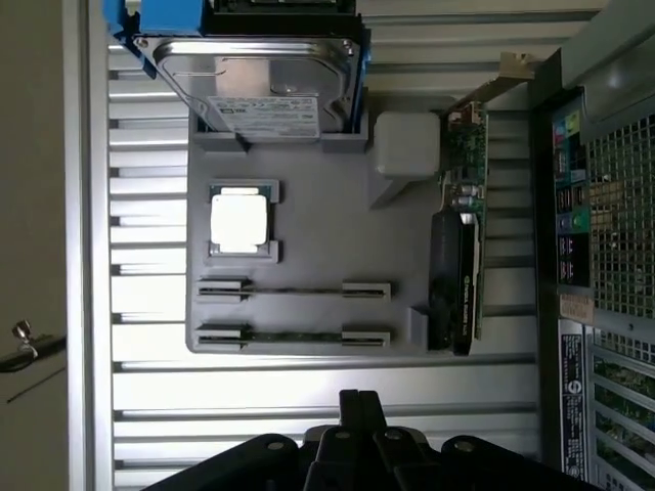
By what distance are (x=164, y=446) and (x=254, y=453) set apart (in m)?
0.282

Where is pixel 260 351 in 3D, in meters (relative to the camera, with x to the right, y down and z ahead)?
(-0.053, 0.081, 0.322)

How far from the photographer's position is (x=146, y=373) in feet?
1.078

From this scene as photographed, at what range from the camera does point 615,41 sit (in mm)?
220

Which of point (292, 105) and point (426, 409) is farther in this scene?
point (426, 409)

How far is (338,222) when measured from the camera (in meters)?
0.319

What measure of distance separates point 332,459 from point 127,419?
304mm

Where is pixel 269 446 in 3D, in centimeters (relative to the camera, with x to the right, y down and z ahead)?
(-1.4, 4.9, 10.0)

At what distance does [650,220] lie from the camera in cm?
21.9

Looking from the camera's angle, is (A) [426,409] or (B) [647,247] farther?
(A) [426,409]

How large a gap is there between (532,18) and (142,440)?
0.473 metres

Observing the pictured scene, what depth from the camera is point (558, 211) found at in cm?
30.5

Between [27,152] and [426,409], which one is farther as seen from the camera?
[27,152]

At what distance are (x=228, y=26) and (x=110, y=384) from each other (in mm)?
292

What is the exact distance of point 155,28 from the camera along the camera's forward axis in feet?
0.547

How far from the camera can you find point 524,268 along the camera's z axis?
0.327 meters

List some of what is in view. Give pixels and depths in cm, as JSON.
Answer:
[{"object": "hard drive", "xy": [265, 93], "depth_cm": 21.8}, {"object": "upright expansion card", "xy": [456, 266], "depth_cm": 24.7}, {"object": "square silver processor chip", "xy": [241, 220], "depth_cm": 30.6}]

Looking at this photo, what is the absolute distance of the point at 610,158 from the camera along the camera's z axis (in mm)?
249
